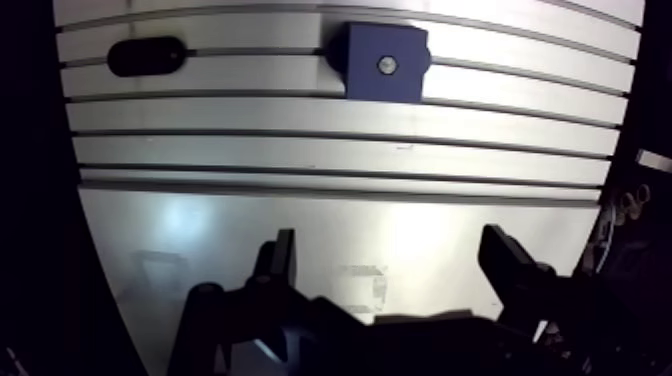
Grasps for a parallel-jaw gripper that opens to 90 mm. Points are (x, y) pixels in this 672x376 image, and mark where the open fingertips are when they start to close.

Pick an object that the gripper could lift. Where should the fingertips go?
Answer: [[144, 29], [147, 81]]

